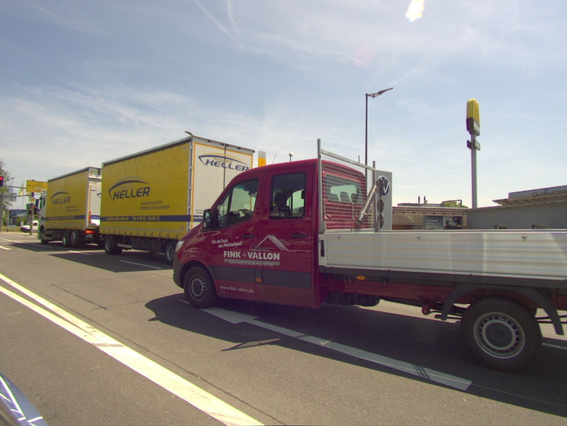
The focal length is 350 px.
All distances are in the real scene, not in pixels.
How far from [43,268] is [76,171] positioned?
9.17 m

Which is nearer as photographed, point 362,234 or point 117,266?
point 362,234

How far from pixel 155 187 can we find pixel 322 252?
31.2 feet

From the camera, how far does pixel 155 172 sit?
1252 centimetres

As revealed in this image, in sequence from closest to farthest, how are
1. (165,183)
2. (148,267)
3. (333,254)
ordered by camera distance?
(333,254) → (148,267) → (165,183)

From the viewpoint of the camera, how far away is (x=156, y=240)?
1299 centimetres

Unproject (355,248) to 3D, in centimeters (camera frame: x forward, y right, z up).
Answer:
(417, 86, -41)

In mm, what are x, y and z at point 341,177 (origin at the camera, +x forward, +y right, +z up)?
(4481, 736, 443)

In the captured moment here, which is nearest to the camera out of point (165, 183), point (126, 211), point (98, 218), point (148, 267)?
point (148, 267)

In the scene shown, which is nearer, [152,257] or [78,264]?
[78,264]

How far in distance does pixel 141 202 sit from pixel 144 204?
0.19 m

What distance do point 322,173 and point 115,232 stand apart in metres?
12.6

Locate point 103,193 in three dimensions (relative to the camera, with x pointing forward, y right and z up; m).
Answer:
(15.87, -8.03, 0.84)

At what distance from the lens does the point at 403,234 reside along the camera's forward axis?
388 cm

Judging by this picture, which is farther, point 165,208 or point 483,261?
point 165,208

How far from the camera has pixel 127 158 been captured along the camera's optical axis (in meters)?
14.3

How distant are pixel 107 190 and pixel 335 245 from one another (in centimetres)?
1409

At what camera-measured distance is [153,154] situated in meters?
12.7

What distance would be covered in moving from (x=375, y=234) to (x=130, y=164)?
12377 mm

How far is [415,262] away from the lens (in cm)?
377

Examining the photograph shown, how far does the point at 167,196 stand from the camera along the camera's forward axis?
11823 mm

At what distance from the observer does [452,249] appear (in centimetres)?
359

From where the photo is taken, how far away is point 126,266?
11.5 meters
